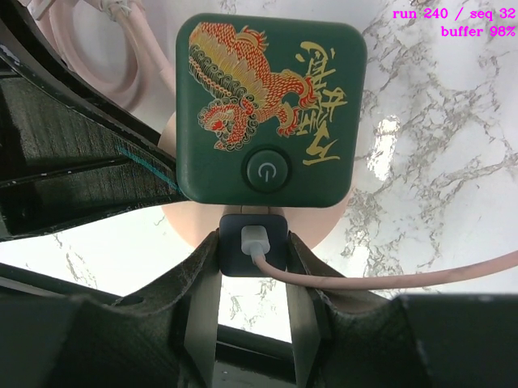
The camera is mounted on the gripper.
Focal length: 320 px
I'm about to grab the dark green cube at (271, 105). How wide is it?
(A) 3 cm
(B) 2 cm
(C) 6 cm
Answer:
C
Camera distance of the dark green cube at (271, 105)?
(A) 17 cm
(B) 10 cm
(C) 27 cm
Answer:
B
